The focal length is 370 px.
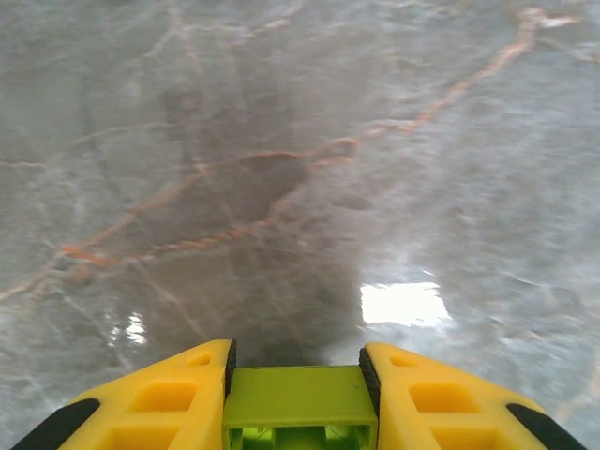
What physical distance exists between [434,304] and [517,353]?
3.7 cm

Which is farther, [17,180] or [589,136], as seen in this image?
[589,136]

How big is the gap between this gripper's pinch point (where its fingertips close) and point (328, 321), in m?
0.01

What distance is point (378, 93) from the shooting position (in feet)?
0.29

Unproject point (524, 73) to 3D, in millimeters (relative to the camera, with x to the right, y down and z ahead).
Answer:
(59, -39, 94)

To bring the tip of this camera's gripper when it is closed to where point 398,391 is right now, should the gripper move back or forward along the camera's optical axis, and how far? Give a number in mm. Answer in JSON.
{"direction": "back", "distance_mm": 27}

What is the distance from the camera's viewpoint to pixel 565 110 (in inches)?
3.88

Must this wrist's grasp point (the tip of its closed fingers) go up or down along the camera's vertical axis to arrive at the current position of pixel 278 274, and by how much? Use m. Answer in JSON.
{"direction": "up", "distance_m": 0.022}

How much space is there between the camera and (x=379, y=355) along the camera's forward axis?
82 millimetres

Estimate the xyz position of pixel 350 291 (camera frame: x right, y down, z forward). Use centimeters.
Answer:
(1.5, 1.8, 10.1)

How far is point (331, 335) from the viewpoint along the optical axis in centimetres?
10.4

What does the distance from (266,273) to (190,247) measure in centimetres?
2.0

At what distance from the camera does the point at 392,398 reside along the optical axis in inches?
2.51

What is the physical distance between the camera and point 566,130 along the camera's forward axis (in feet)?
0.33

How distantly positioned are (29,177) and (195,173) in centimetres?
3.6

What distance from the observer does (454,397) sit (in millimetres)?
66

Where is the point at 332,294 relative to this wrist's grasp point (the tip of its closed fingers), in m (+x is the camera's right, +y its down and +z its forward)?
(0.009, -0.016, 0.007)

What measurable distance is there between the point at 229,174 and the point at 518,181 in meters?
0.08

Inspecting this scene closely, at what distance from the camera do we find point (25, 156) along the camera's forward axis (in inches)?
3.14

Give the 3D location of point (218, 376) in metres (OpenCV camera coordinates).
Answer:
(-0.015, 0.029, 0.071)

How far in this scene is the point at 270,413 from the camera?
69 mm

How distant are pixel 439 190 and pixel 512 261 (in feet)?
0.11

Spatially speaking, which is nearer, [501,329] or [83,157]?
[83,157]

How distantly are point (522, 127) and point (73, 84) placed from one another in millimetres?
110

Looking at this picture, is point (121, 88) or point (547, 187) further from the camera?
point (547, 187)
